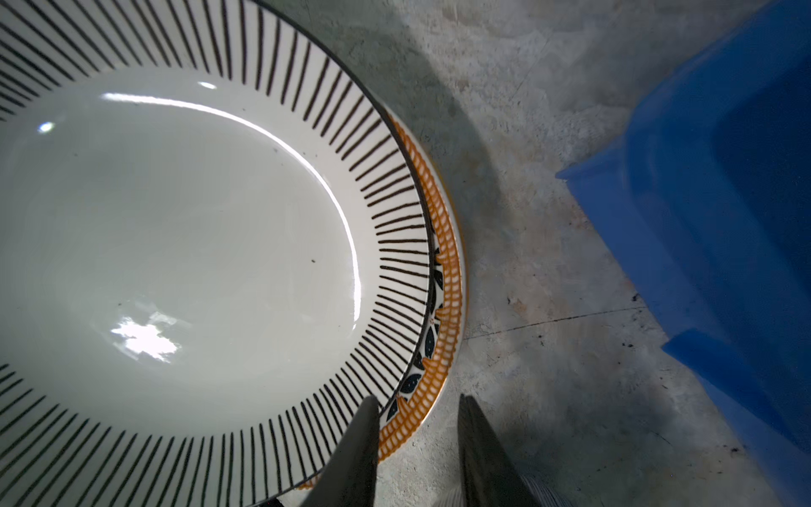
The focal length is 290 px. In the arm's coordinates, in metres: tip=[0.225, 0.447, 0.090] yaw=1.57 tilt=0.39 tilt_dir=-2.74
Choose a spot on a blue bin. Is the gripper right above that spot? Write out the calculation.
Blue bin: pixel (694, 196)
Spot straight below the gripper: (426, 353)
Offset right in the image ≈ 0.063 m
Offset up in the image ≈ 0.064 m
Image right, in the arm's axes = (cos(yaw), sin(yaw)) = (cos(1.57), sin(1.57)) = (0.001, 1.000)
Image up, in the arm's axes = (-sin(yaw), cos(yaw)) = (-1.000, 0.001)
Move = offset right * image right + offset up * image up = 0.063 * (0.001, 1.000) + 0.064 * (-1.000, 0.001) = (-0.064, 0.063) m
Target = tip + move = (0.225, 0.447) + (-0.064, 0.063) = (0.161, 0.510) m
Distance to move = sqrt((-0.064)^2 + 0.063^2) = 0.090 m
Lined up (within 0.02 m)? 0.090 >= 0.02, so no
